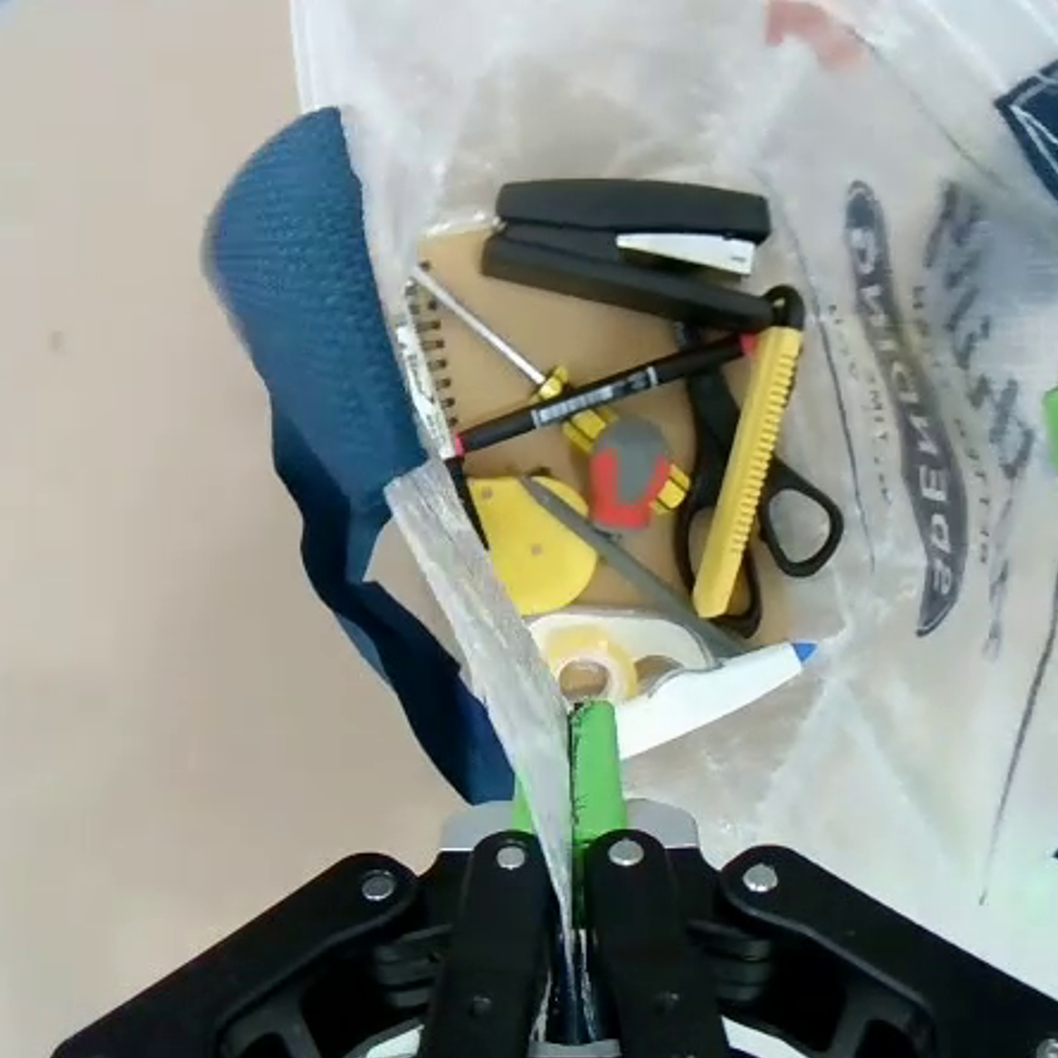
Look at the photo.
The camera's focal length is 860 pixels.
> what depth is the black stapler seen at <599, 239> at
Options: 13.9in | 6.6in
13.9in
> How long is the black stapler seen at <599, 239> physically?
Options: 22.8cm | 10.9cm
10.9cm
